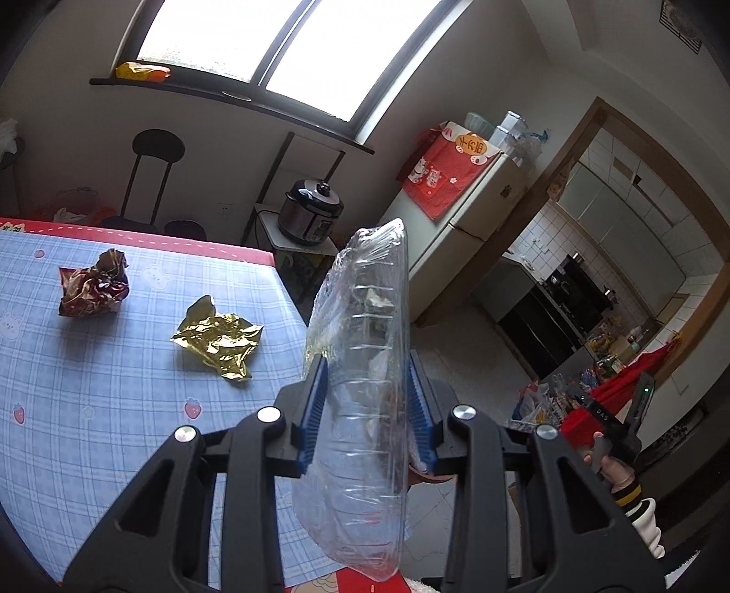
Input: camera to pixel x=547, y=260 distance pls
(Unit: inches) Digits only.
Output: 121.4
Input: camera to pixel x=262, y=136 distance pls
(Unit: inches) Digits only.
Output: 44.5
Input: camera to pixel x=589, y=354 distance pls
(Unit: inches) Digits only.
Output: 88.0
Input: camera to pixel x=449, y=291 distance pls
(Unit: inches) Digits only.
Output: 80.1
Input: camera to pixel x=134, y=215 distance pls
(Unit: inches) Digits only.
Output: 39.0
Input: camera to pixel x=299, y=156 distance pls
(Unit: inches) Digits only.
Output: 52.1
